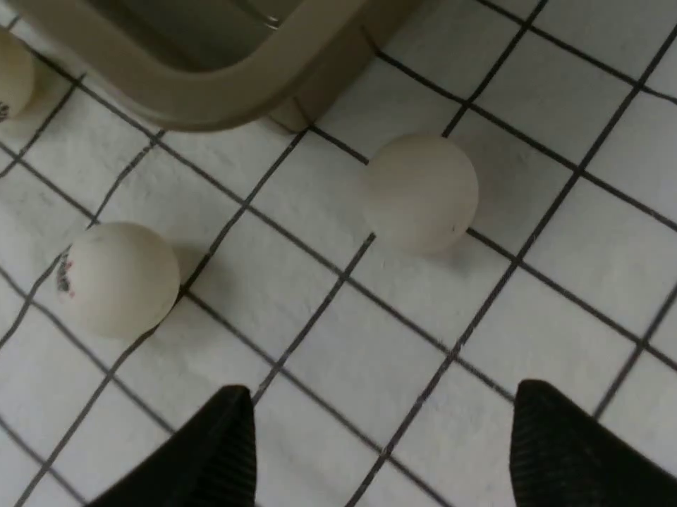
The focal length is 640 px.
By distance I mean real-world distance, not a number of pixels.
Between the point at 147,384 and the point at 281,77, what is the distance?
0.132 metres

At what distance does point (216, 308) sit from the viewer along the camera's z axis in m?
0.240

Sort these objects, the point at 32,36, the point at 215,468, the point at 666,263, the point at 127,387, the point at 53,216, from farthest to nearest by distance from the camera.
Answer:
the point at 32,36 → the point at 53,216 → the point at 127,387 → the point at 666,263 → the point at 215,468

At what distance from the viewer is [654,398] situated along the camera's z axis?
8.16 inches

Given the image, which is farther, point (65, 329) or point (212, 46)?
point (212, 46)

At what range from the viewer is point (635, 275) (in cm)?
21.9

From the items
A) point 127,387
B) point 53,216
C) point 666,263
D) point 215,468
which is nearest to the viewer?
point 215,468

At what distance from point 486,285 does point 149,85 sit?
0.423 feet

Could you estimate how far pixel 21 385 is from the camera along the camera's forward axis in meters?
0.245

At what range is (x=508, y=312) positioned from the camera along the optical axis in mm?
222

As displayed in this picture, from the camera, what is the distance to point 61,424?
9.40 inches

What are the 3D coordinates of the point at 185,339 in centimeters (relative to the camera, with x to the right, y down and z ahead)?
(-5.7, 3.2, 23.9)

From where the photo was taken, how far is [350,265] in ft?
0.774

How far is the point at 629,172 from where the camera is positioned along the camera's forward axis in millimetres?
228

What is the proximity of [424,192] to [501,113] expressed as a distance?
0.053 meters

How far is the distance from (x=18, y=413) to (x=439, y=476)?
0.514 ft

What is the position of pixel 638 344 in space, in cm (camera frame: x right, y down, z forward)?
(10.1, 3.1, 21.3)

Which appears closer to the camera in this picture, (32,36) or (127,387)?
(127,387)

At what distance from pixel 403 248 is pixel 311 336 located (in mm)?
47

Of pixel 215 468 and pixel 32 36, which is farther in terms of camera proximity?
pixel 32 36

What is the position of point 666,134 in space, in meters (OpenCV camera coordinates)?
(0.119, -0.043, 0.230)

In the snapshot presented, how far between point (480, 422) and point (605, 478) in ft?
0.450

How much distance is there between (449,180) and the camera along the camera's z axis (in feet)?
0.708
